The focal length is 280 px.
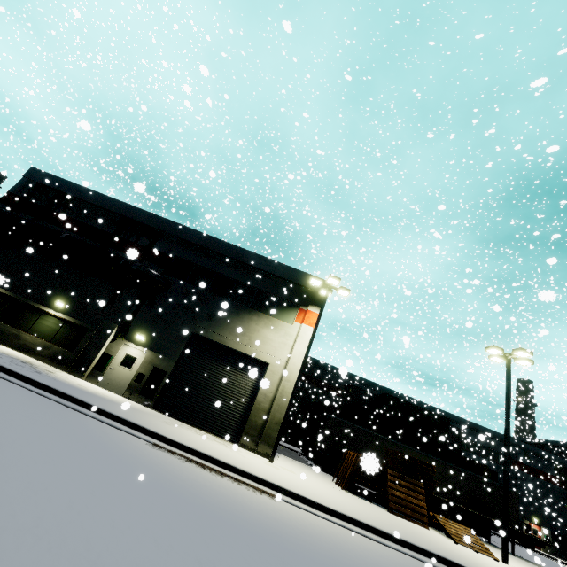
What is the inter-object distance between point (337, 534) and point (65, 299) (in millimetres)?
18349

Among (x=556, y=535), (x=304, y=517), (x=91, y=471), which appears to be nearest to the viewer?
(x=91, y=471)

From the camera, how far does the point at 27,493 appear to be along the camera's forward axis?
12.0 feet

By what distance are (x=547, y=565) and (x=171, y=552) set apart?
1386 inches

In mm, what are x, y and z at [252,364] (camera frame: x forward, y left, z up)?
(16969, 1882, -4852)

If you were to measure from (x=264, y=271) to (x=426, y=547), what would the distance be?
1488 cm

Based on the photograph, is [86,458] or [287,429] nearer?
[86,458]

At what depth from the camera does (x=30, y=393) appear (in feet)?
28.6

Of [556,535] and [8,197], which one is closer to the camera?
[8,197]

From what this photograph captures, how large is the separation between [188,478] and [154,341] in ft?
36.4

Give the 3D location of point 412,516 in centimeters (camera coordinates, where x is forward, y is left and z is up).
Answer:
(1404, -638, -1156)

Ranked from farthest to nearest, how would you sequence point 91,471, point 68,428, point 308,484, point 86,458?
point 308,484 > point 68,428 > point 86,458 > point 91,471

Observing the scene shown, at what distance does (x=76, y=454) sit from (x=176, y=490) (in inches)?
82.5

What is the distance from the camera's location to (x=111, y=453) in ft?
21.3

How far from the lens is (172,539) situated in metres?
4.03

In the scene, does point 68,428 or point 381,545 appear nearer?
point 68,428

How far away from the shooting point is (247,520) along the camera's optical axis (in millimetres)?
5891

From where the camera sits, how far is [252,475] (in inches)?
357

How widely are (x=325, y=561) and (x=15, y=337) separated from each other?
19100mm

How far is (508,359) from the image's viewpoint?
16.5 m

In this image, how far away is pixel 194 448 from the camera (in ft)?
30.2

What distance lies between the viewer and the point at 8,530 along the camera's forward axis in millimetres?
2916

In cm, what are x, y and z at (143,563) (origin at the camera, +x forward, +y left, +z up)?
(328, 162, -324)
